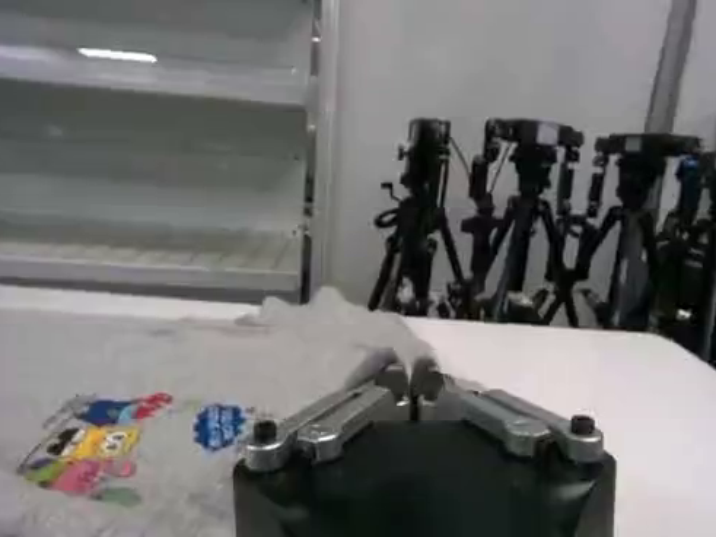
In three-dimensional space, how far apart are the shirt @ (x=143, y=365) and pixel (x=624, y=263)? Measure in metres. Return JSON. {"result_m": 1.063}
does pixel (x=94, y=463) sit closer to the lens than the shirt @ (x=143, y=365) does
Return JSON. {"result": true}
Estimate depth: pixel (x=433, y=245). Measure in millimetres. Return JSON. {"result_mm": 1011}
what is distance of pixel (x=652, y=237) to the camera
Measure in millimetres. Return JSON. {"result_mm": 1127}
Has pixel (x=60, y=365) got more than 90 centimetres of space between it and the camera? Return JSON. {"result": false}
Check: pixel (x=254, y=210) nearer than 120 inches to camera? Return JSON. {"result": true}
